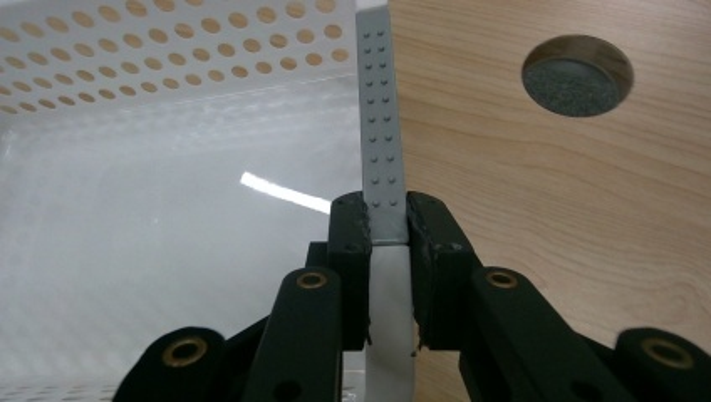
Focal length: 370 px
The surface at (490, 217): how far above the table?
approximately 0.0 centimetres
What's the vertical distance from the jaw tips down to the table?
approximately 5.6 centimetres
